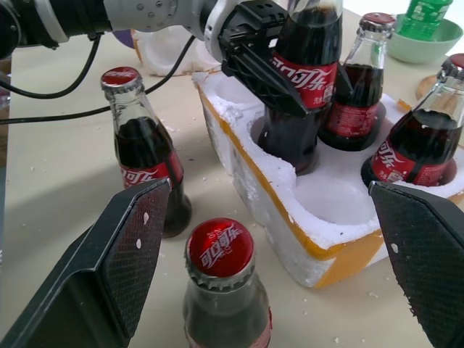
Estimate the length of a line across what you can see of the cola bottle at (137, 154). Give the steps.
Actual span: about 4.6 cm
Edge pixels: (118, 159), (172, 145)
Span in pixels = sqrt((172 - 118)^2 + (159 - 145)^2) = 56 px
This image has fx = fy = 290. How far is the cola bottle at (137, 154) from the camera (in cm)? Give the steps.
Depth = focal length * actual span / span in pixels = 290 * 4.6 / 56 = 23.8 cm
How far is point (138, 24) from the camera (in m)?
0.246
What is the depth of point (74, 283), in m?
0.055
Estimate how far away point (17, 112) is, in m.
0.485
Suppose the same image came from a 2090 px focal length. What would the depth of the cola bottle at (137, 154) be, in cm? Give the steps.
Depth = focal length * actual span / span in pixels = 2090 * 4.6 / 56 = 171.7 cm
